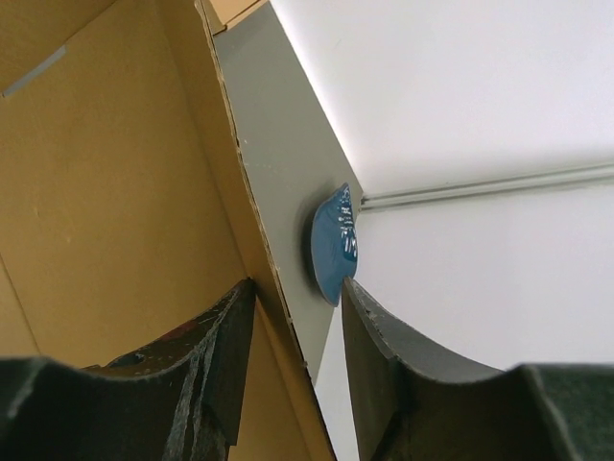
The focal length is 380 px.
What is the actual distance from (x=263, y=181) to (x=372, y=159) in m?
0.355

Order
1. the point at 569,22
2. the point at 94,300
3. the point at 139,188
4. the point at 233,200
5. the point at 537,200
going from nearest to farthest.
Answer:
the point at 233,200 → the point at 139,188 → the point at 94,300 → the point at 569,22 → the point at 537,200

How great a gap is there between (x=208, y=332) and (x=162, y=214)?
0.321ft

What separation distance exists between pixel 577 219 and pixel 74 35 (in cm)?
72.6

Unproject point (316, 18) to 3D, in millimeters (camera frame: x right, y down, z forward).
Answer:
(15, -342, 594)

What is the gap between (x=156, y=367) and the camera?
66mm

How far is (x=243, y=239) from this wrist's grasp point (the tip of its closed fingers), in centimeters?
2.9

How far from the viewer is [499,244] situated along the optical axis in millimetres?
659

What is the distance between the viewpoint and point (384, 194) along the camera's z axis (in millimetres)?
847

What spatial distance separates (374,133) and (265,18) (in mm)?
296

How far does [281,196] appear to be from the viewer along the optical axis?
53.6cm

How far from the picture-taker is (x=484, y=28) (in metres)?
0.543

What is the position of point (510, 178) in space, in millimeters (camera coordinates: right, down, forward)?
(394, -107, 720)

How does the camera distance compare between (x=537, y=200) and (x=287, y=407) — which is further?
(x=537, y=200)

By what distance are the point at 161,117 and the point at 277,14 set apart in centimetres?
51.0

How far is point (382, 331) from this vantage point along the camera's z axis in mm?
91

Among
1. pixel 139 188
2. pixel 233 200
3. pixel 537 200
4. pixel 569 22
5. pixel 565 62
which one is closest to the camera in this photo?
pixel 233 200

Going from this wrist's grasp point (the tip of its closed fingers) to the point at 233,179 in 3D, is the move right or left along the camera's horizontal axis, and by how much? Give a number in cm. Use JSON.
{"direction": "left", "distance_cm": 2.4}

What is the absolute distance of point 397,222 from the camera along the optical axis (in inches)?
31.67

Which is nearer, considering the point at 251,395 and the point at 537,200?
the point at 251,395

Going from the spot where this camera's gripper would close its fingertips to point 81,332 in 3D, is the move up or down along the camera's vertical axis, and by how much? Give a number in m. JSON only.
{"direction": "down", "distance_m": 0.034}

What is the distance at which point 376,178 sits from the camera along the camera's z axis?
0.819 m

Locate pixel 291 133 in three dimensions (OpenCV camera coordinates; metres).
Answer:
(-0.024, -0.152, 0.575)

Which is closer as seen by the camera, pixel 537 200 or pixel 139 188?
pixel 139 188

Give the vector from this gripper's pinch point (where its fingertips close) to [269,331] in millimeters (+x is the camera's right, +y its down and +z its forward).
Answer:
(-12, 20, 6)

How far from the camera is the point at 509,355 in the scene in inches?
20.83

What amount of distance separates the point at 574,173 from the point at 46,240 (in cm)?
78.5
